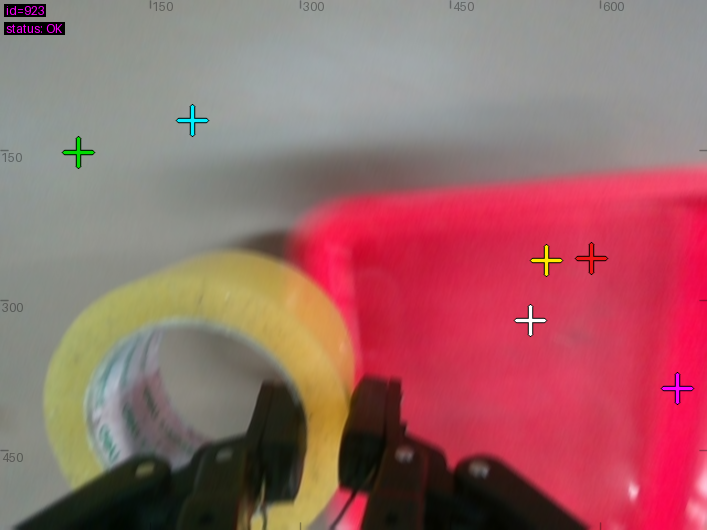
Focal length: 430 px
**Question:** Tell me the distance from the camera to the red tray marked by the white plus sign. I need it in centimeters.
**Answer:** 28.0

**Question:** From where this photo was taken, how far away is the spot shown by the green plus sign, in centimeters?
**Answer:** 24.8

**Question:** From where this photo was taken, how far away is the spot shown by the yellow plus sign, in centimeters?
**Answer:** 26.7

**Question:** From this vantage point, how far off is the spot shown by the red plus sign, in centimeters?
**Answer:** 26.7

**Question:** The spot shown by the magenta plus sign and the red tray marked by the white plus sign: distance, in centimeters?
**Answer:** 11.6

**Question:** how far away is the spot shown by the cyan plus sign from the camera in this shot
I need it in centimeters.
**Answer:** 24.3

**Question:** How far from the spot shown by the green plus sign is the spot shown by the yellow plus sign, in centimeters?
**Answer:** 28.9

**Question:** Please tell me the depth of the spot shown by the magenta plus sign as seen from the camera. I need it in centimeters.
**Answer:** 28.9

